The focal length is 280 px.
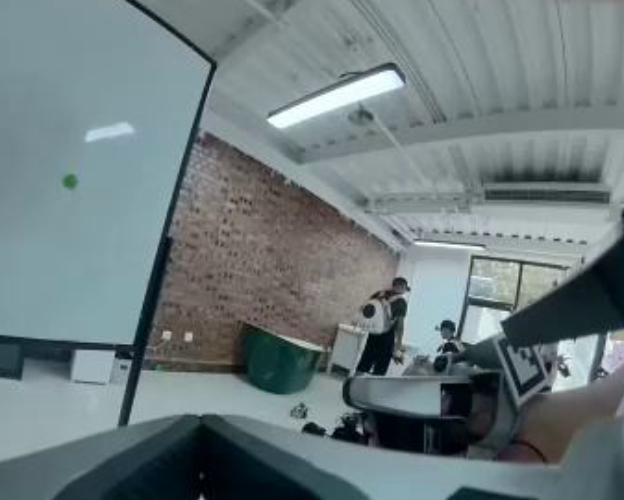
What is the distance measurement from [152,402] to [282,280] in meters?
2.65

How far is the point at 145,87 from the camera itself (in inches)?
25.56

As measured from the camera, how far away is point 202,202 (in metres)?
3.07

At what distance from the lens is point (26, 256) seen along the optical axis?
0.41m

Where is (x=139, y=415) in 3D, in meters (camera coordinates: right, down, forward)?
(-1.221, 1.295, 1.629)

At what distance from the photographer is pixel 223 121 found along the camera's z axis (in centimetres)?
327.2

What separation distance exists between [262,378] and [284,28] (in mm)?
3681

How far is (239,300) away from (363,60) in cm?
303.1

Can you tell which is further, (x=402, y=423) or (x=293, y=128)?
(x=293, y=128)

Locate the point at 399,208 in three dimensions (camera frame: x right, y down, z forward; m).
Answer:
(1.665, -0.785, 5.617)

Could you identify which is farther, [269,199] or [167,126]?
[269,199]

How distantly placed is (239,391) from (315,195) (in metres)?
3.25

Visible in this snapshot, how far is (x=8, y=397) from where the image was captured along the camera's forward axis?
927 mm

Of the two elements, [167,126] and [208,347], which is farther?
[208,347]

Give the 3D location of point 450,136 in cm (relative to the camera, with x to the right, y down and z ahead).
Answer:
(155.3, -120.8, 307.3)

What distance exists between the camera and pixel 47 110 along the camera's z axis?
0.42m

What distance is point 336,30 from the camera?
212.1 cm

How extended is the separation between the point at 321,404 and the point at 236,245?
2.39m

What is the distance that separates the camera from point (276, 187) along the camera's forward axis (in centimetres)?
404.8

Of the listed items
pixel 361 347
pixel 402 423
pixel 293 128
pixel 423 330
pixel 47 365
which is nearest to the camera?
pixel 402 423

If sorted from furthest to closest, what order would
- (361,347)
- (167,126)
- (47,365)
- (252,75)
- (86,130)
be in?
(361,347) > (252,75) > (47,365) > (167,126) > (86,130)

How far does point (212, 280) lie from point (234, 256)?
0.45 meters

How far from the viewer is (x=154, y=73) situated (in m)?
0.67
